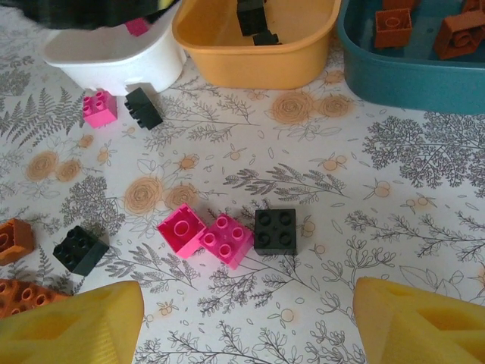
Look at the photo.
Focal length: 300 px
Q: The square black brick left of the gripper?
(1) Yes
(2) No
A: (2) No
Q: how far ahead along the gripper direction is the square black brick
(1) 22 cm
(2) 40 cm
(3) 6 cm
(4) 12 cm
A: (4) 12 cm
